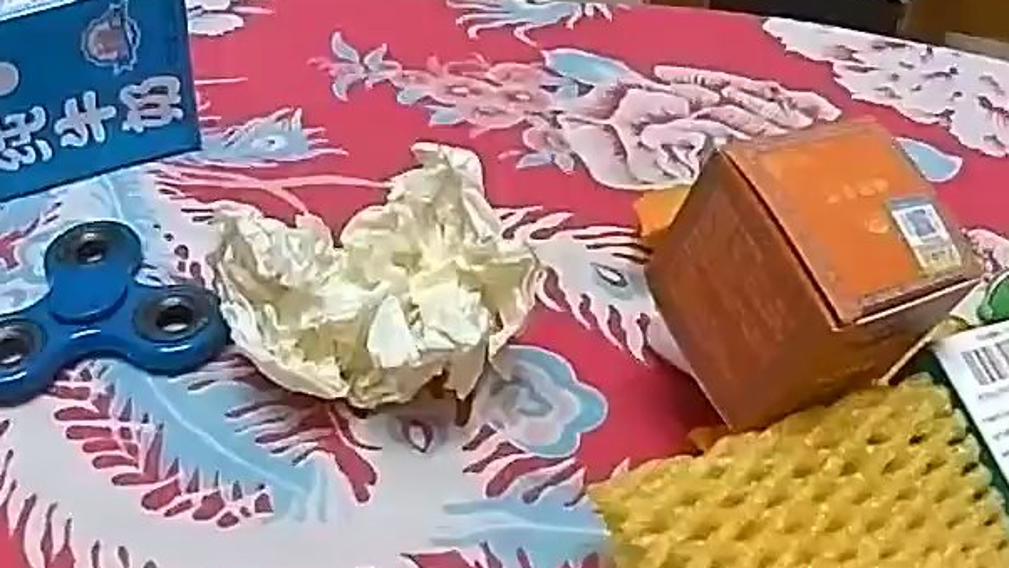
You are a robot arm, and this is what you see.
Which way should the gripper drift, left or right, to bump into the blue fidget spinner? left
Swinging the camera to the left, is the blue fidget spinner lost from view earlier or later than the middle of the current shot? later
